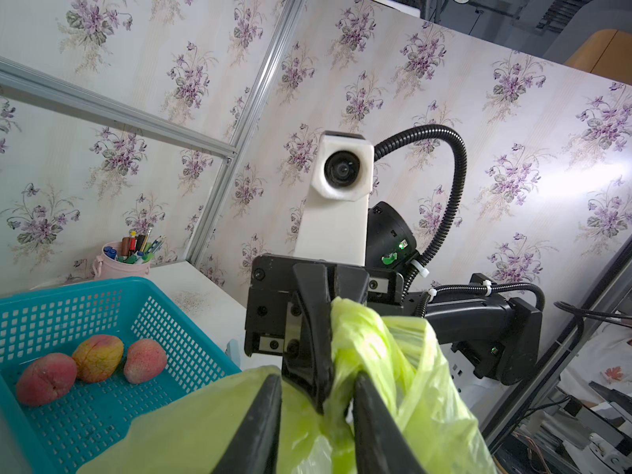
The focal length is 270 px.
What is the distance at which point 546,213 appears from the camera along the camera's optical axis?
0.647 m

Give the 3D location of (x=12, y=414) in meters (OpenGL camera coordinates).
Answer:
(-0.328, -0.179, -0.290)

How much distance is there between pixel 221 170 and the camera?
0.902m

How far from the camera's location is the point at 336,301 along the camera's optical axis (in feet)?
0.389

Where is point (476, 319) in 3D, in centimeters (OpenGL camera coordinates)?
(19.2, -9.3, -32.0)

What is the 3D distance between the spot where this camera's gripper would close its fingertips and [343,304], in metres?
0.030

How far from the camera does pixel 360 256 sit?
170mm

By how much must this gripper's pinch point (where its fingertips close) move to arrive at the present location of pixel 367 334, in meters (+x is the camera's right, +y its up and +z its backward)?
(0.018, 0.016, -0.002)

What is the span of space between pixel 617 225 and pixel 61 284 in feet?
4.192

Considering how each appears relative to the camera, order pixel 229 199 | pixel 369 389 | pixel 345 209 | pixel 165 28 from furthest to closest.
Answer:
pixel 229 199
pixel 165 28
pixel 345 209
pixel 369 389

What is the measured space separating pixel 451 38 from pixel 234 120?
0.651 metres

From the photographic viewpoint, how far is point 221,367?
493 millimetres

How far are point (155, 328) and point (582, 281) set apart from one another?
3.172ft

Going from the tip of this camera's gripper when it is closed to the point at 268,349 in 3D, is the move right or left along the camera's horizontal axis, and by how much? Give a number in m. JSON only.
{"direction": "left", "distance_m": 0.032}

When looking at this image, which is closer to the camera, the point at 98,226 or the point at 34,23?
the point at 34,23

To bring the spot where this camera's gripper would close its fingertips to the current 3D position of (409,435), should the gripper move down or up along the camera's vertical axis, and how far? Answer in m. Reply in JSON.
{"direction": "down", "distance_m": 0.018}

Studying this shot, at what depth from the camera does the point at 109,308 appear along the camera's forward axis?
52.8cm

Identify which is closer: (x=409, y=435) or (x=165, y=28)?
(x=409, y=435)

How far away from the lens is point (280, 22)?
80.6 centimetres

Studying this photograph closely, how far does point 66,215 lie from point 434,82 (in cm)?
93.2

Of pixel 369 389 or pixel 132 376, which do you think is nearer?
pixel 369 389

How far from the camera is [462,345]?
384mm

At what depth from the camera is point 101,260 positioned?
0.563m

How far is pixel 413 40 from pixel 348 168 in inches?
30.59

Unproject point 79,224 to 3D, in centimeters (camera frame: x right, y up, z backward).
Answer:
(-53.4, 2.8, -60.2)

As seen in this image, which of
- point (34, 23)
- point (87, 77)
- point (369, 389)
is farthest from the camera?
point (87, 77)

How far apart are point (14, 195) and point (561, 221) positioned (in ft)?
3.761
